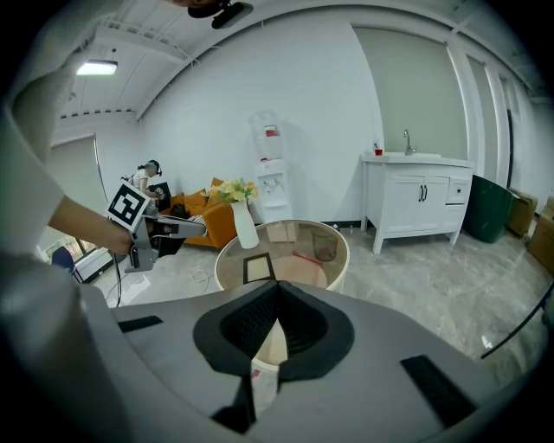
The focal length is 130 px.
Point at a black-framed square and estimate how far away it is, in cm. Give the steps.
Position in the image: (257, 270)
Edges: (243, 269), (272, 265)
Apparent size = sqrt((272 - 243)^2 + (269 - 265)^2) = 29 px
Physical size: about 11.6 cm
Distance = focal length * physical size / apparent size = 130 * 11.6 / 29 = 52.0 cm
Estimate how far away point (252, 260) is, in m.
0.534
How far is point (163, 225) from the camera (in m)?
0.191
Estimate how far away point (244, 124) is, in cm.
129.0
